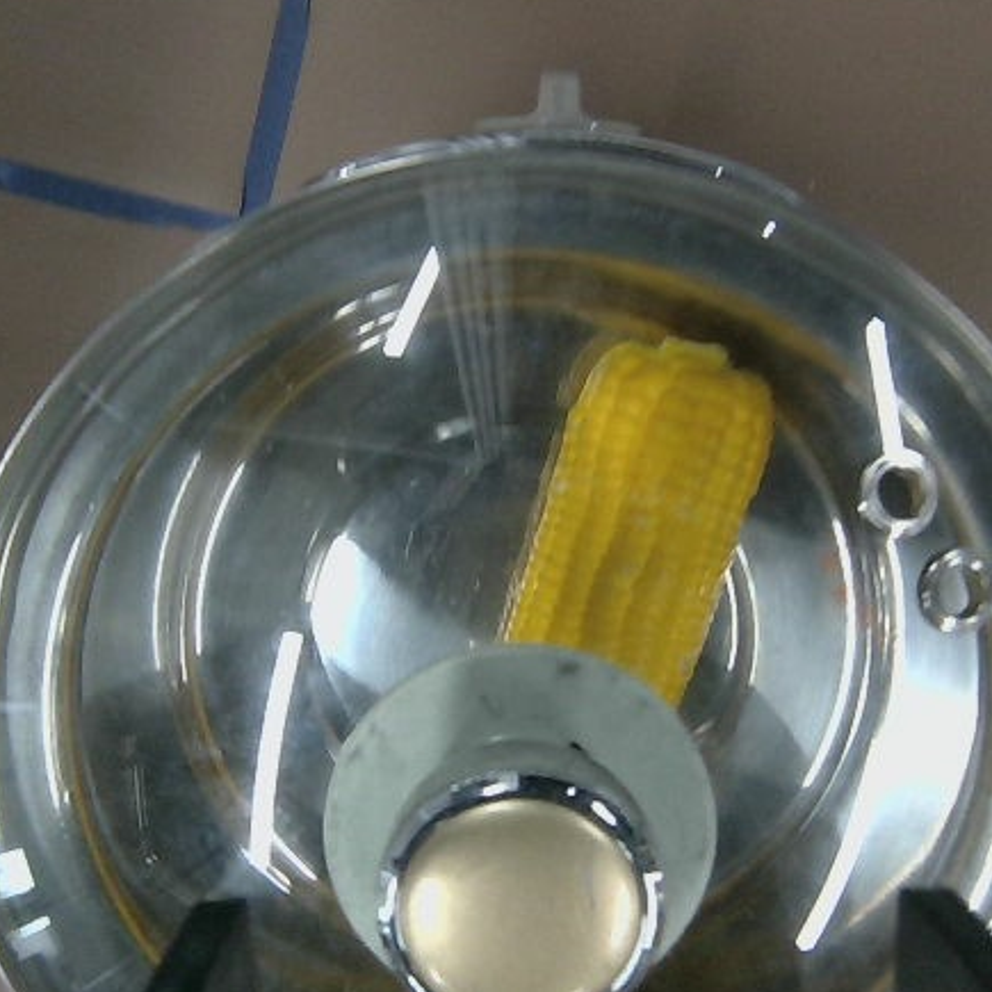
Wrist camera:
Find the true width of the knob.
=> 6.2 centimetres.
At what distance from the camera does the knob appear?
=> 15.9 centimetres.
